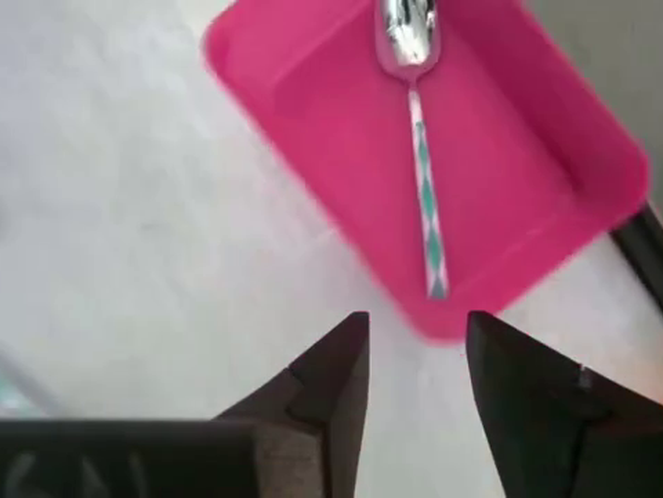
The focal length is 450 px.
I'm checking: pixel (513, 462) further than 2 inches from the camera?
A. No
B. Yes
B

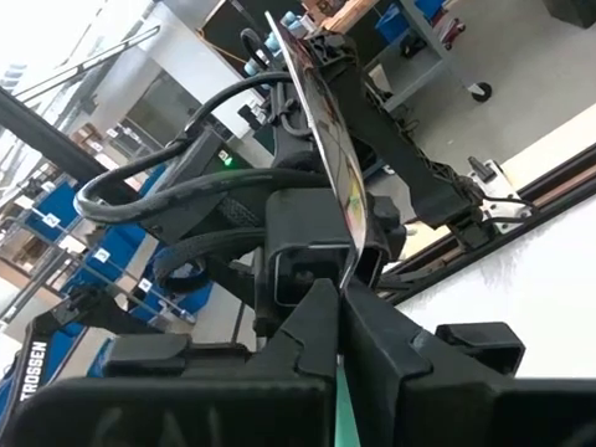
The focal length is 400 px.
I'm checking: pixel (126, 301) further than 70 inches from the camera?
A. No
B. Yes
B

